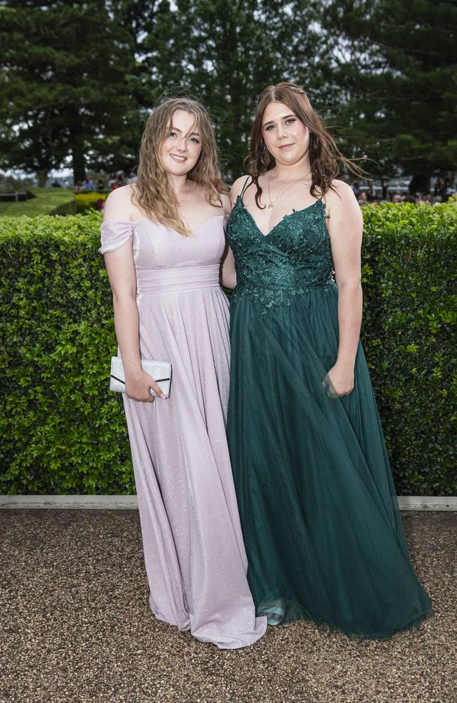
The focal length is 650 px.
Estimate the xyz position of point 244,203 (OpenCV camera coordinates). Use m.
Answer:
(0.07, -0.68, 2.99)

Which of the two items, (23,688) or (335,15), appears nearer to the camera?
(23,688)

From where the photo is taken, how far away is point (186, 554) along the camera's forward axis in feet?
9.86

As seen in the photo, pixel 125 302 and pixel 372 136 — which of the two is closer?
pixel 125 302

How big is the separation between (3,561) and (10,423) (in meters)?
1.04

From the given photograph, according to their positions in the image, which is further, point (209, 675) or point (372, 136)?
point (372, 136)

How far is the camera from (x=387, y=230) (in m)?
3.88

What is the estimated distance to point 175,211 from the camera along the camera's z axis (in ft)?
9.27

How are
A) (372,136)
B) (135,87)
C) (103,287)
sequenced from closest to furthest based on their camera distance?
(103,287)
(372,136)
(135,87)

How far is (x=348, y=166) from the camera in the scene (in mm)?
2881

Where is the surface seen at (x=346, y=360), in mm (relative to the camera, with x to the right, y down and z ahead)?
(517, 38, 2838)

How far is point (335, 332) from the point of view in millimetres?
2939

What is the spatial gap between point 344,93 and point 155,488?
2450 cm

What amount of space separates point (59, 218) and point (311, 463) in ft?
9.11

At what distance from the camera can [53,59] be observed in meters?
27.8

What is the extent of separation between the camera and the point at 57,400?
432cm

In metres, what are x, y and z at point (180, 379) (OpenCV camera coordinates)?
(-0.21, 0.13, 2.90)

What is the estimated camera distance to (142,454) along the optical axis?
300cm

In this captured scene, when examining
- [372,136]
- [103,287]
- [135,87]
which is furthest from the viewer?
[135,87]

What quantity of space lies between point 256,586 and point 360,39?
24.5 metres

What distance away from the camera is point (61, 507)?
438 cm

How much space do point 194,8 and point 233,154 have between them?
6486 millimetres

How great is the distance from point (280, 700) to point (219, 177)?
224 centimetres
